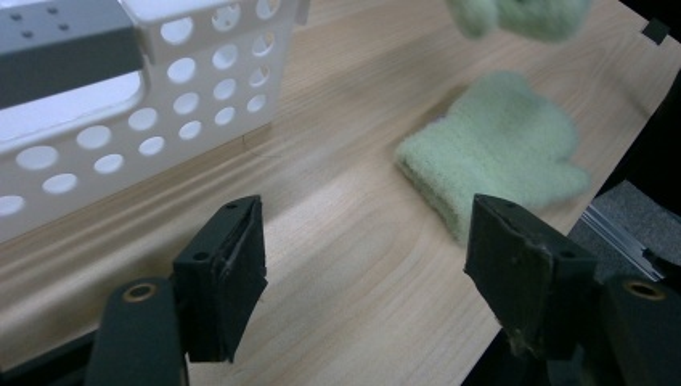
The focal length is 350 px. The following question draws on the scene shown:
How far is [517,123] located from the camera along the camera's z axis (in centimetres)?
20.2

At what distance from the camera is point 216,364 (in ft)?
0.384

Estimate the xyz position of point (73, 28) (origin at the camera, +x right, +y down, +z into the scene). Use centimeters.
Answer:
(-5.3, -3.3, 6.8)

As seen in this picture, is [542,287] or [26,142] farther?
[26,142]

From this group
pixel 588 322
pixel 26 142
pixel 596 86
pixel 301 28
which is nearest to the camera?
pixel 588 322

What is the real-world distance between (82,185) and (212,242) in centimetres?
7.8

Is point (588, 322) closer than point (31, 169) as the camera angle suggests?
Yes

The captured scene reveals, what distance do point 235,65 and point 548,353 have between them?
4.71 inches

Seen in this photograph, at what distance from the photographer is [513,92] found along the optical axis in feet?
0.697

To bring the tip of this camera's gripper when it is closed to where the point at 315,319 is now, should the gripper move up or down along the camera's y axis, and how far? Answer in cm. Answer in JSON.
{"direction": "down", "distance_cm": 4.0}

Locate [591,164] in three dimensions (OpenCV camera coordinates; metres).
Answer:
(0.161, -0.018, 0.222)

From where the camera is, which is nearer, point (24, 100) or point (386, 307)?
point (24, 100)

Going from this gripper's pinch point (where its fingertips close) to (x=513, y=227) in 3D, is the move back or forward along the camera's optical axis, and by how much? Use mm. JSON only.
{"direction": "back", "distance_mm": 36}

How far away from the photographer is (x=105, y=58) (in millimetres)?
75

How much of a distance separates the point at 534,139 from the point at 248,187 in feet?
0.526

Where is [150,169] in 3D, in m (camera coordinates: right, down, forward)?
(-0.075, -0.009, 0.136)

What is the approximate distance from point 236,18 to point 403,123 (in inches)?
4.53

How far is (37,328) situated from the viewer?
0.356 feet

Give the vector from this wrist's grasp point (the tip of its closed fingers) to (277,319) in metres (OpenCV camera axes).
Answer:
(-0.033, 0.039, 0.015)

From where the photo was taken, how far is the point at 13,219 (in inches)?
4.37

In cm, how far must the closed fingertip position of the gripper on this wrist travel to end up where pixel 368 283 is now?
4.3

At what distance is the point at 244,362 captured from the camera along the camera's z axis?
0.119 metres

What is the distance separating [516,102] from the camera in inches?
8.22

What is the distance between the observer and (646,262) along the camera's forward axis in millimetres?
1086

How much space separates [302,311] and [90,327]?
0.229 ft

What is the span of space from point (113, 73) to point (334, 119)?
0.117 m

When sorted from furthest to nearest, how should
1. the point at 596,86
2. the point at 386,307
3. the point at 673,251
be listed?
the point at 673,251 > the point at 596,86 > the point at 386,307
